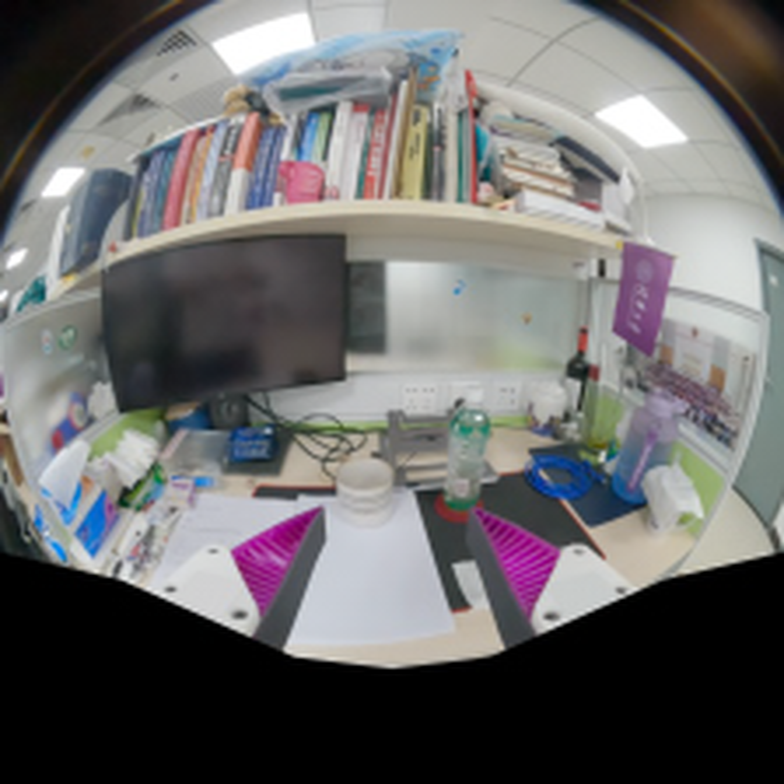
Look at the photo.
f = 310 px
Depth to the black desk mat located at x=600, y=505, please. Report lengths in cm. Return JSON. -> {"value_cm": 45.0}
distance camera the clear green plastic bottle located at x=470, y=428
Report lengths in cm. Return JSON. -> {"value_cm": 42.0}
